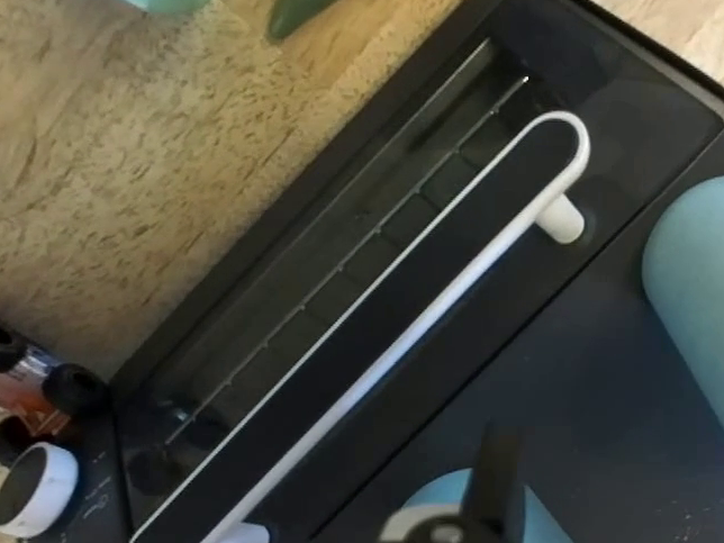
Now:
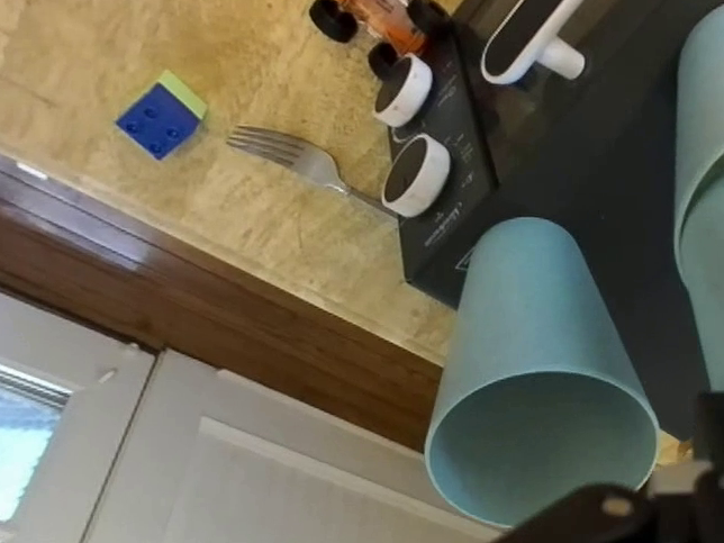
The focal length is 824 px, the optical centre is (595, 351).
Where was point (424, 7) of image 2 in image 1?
[66, 383]
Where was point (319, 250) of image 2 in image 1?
out of view
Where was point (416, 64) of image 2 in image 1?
[54, 458]
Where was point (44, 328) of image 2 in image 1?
out of view
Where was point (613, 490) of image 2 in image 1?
on the gripper
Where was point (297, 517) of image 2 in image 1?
out of view
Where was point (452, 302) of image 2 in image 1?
out of view
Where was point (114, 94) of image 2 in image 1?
out of view
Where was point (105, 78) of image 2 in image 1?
out of view
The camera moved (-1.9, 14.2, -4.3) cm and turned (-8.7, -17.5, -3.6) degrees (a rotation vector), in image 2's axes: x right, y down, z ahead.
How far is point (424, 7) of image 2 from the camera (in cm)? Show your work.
Match in image 1: (66, 383)
Lens distortion: small
Corrected for the turn = (66, 383) rotated by (8.7, 17.5, 3.6) degrees = (372, 239)
Parallax in y = 239 - 7 = 232 px
Pixels from centre = 239 - 351 = -112 px
Depth = (focal length × move down - pixels from centre × move ahead) / parallax = (824 × 14.2 - (-112) × (-4.3)) / 232 = (11700.8 - 481.6) / 232 = 11219.2 / 232 = 48.4 cm
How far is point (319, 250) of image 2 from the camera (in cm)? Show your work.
Match in image 1: out of view, so can't triangulate
Depth by eye ≈ 63.0 cm
